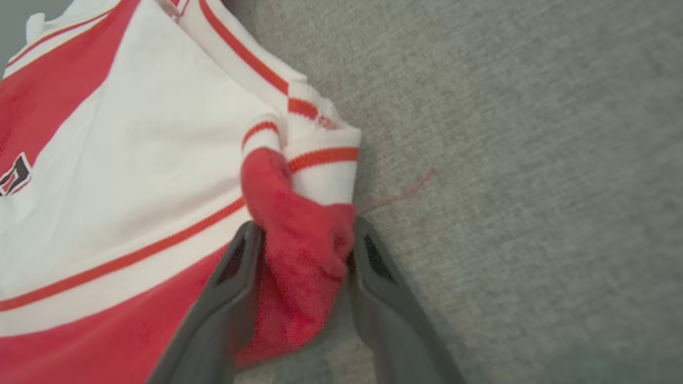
Q1. distance camera the jersey at (140, 153)
A1. 12.7 cm

Q2. distance camera the spot at (280, 299)
A2. 9.8 cm

Q3. distance camera the spot at (282, 125)
A3. 11.7 cm

Q4. distance camera the spot at (3, 139)
A4. 20.8 cm

